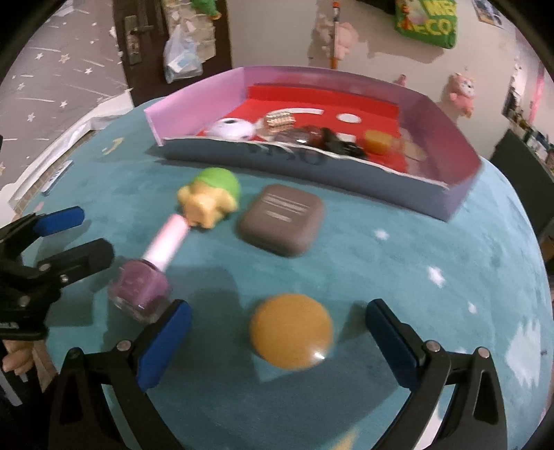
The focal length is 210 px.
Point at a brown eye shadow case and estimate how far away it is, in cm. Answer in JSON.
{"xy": [281, 222], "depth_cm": 12.9}
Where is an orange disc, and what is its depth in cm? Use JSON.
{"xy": [291, 329], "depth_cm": 9.3}
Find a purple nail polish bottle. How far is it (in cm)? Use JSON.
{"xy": [141, 289], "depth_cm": 9.6}
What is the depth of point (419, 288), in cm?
11.5
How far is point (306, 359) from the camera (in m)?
0.084
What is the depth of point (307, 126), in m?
0.193
